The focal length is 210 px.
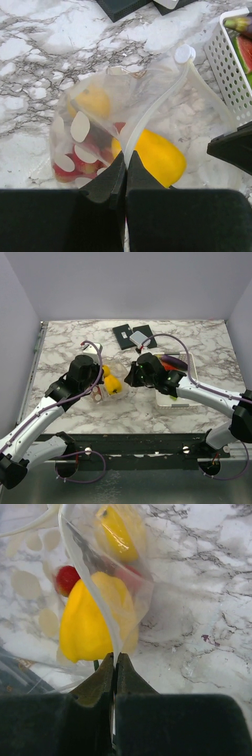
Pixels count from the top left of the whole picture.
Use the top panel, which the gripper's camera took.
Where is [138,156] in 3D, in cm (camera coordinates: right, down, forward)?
(0.8, 1.9, 12.9)

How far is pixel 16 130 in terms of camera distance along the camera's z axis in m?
0.356

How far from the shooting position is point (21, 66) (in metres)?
0.380

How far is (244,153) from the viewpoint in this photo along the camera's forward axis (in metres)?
0.181

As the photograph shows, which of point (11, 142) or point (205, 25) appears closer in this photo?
point (11, 142)

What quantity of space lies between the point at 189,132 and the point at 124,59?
0.187 metres

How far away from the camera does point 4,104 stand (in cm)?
36.3

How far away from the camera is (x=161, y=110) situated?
15.17 inches

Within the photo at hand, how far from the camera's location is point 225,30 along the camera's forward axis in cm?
33.7

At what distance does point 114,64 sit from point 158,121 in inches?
5.40

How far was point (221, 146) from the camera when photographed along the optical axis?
19.6 centimetres

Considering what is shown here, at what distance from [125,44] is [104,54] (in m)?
0.048

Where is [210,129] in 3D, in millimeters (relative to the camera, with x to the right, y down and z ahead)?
(162, 6, 386)

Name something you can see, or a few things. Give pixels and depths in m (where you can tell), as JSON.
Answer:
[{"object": "zipper", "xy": [153, 104]}, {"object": "white basket", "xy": [221, 57], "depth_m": 0.367}, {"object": "watermelon slice", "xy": [247, 52], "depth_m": 0.354}, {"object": "zip-top bag", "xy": [69, 141]}]

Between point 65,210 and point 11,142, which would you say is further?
point 11,142

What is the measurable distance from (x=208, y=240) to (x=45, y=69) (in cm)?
40.6

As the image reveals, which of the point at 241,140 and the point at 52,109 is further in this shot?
the point at 52,109

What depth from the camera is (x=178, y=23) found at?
0.429 meters
